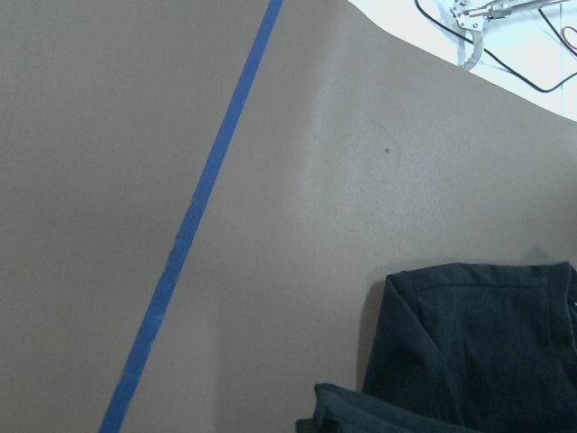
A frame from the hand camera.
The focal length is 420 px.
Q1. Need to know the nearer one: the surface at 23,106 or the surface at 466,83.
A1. The surface at 23,106

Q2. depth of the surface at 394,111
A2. 0.343 m

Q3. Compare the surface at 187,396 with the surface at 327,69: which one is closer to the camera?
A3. The surface at 187,396

